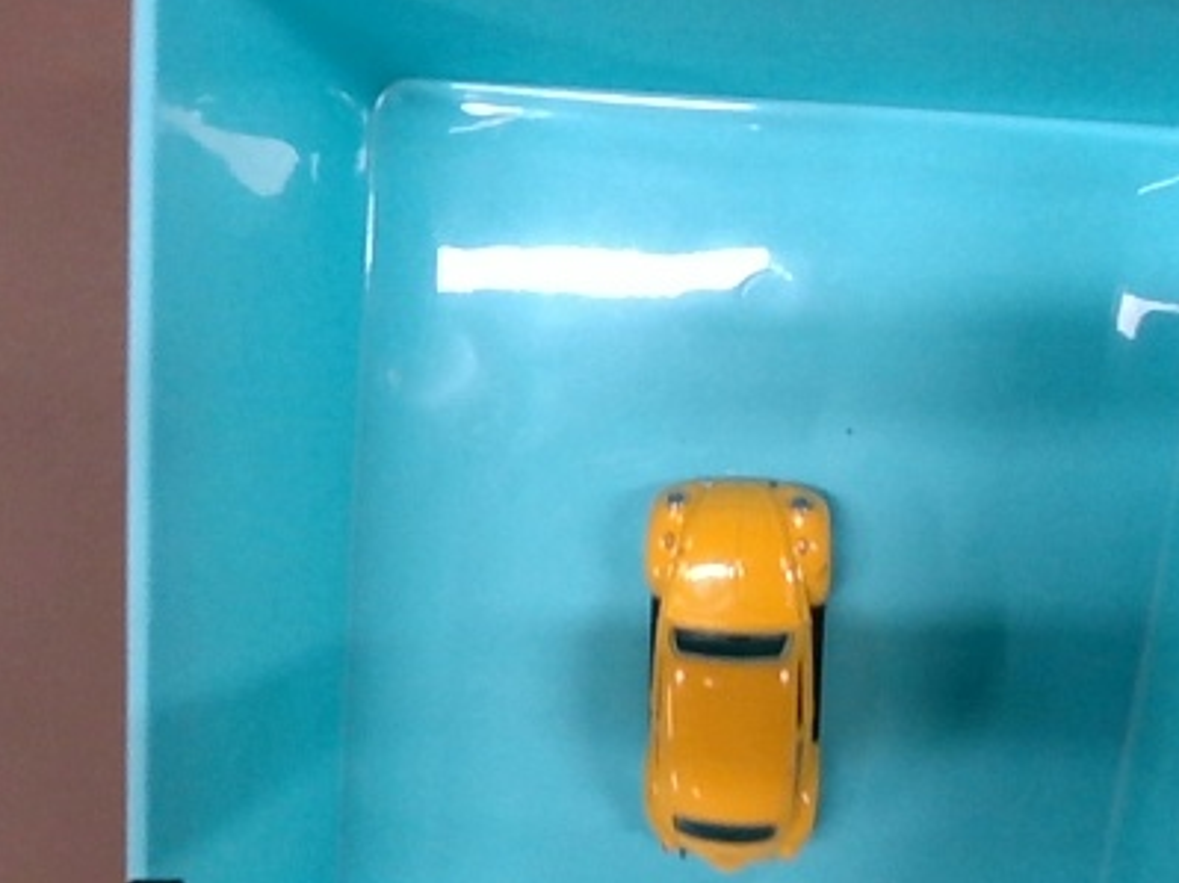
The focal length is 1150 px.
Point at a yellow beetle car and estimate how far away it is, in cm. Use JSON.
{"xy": [740, 553], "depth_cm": 28.7}
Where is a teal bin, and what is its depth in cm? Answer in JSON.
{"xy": [1085, 258], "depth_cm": 28.6}
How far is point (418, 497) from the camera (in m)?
0.33
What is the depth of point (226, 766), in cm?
27.4
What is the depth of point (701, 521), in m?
0.29
